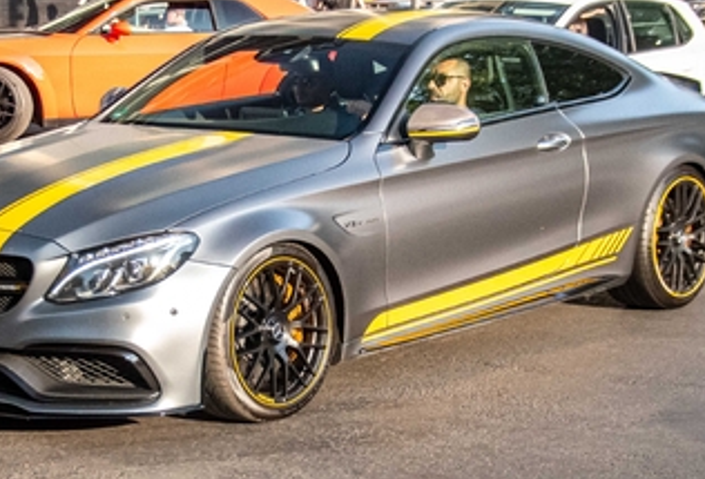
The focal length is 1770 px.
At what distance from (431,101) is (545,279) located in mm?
1039

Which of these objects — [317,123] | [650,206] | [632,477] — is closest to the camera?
[632,477]

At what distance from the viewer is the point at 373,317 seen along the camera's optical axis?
7.07 meters

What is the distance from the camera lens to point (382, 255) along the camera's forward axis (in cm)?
708

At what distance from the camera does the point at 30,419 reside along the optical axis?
6.67 m

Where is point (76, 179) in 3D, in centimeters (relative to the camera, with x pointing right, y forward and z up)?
(-105, 673, 23)

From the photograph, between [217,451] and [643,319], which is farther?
[643,319]

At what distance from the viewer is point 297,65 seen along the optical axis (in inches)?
305

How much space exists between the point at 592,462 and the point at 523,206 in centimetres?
182

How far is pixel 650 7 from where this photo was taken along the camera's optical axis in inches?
588

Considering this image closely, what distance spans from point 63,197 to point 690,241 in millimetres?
3781

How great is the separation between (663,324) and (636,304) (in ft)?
0.89

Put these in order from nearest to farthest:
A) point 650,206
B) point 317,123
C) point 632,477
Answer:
point 632,477 < point 317,123 < point 650,206

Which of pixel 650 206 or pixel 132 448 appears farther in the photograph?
pixel 650 206

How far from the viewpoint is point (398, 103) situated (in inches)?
292

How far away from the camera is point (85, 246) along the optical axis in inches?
245

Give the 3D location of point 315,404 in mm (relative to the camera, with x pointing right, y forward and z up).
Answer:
(-146, 7041, -657)

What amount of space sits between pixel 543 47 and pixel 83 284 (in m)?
3.01

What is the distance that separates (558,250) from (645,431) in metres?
1.52

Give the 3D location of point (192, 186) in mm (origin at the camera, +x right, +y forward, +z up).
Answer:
(-595, 6590, 200)

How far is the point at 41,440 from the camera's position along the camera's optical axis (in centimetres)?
643

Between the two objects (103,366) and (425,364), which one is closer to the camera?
(103,366)

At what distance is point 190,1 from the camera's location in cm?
1827
